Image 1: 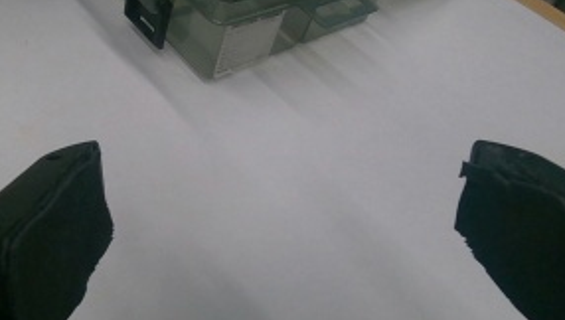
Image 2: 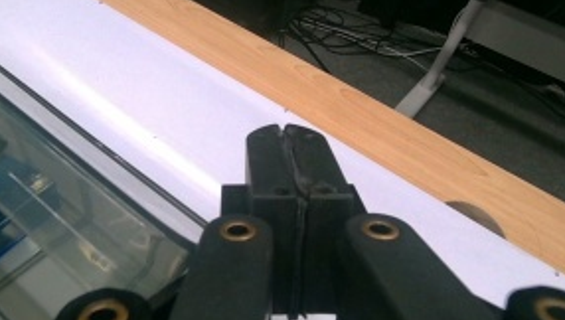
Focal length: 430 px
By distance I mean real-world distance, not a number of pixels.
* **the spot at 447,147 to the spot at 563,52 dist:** 132.3 centimeters.
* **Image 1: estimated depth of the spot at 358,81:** 22.5 centimeters.
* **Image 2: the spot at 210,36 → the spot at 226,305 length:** 38.0 centimeters.
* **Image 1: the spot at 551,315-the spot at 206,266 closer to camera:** The spot at 551,315.
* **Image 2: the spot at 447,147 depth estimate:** 37.4 centimeters.
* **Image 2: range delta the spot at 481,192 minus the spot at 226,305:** 28.9 centimeters.
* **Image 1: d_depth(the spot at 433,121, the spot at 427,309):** 6.7 centimeters.
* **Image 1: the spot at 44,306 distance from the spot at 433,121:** 19.9 centimeters.
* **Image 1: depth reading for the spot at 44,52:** 17.0 centimeters.
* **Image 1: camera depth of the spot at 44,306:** 6.5 centimeters.
